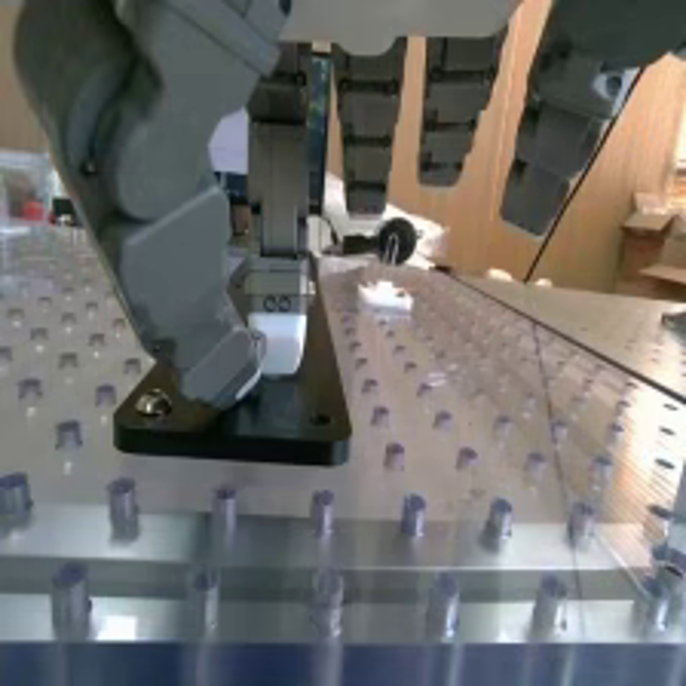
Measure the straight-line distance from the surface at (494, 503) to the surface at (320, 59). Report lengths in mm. Around 1176 mm.
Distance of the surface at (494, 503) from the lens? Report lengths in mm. Around 114 mm.
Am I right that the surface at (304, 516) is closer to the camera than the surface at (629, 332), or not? Yes.
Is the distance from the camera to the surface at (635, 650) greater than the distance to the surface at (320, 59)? No.
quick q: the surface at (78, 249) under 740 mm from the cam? Yes.
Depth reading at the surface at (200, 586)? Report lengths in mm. Around 82 mm.
